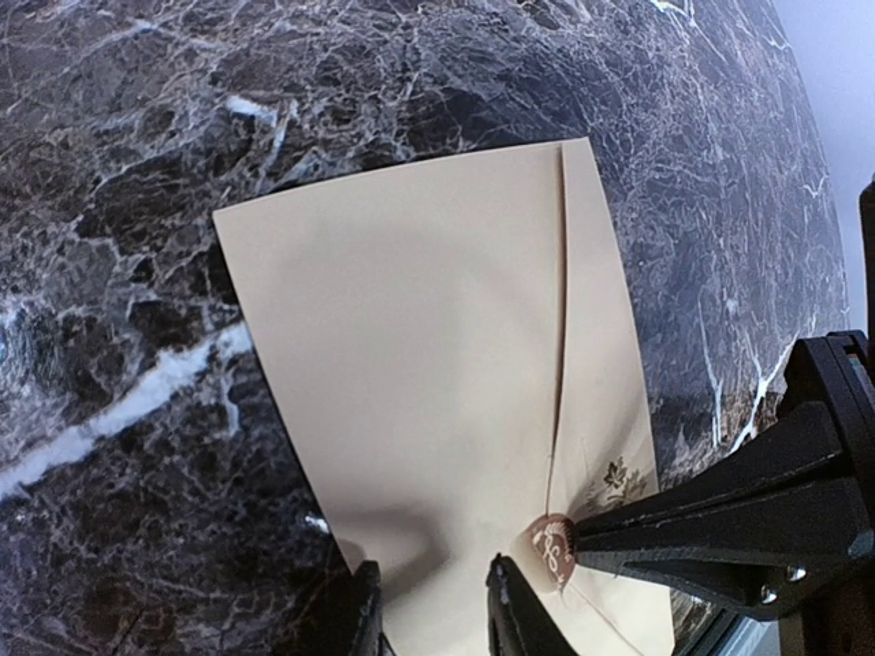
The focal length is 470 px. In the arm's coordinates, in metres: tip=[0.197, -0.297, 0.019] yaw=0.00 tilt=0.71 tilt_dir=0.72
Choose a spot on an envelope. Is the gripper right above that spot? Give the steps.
Envelope: pixel (439, 310)
Where the gripper would land: (414, 562)
Offset right in the image ≈ 0.008 m
Offset up in the image ≈ 0.059 m
Image right, in the arm's axes = (cos(yaw), sin(yaw)) = (cos(0.00), sin(0.00)) = (1.000, 0.000)
Image up, in the arm's axes = (-sin(yaw), cos(yaw)) = (0.000, 1.000)
Move = offset right × image right + offset up × image up = 0.008 × (1.000, 0.000) + 0.059 × (0.000, 1.000) = (0.008, 0.059) m
New position = tip + move = (0.197, -0.297) + (0.008, 0.059) = (0.205, -0.238) m
Length of the move = √(0.008² + 0.059²) = 0.060 m
Lined up (within 0.02 m)? 0.060 ≥ 0.02, so no
